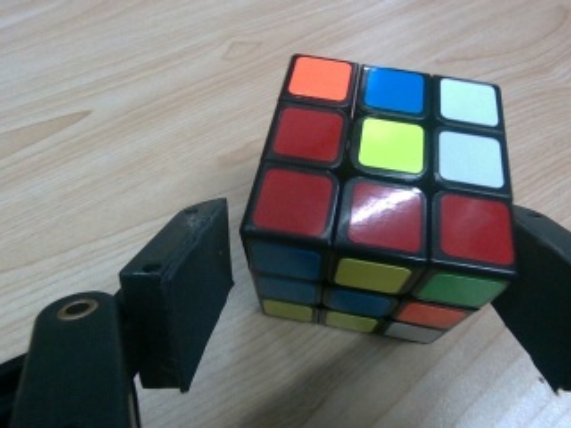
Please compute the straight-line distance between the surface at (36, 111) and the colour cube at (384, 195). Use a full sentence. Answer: The actual distance between the surface at (36, 111) and the colour cube at (384, 195) is close to 164 millimetres.
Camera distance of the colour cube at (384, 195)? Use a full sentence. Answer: The depth of the colour cube at (384, 195) is 68 millimetres.
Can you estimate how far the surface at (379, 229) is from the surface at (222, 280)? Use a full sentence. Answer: The estimated distance from the surface at (379, 229) to the surface at (222, 280) is 42 millimetres.
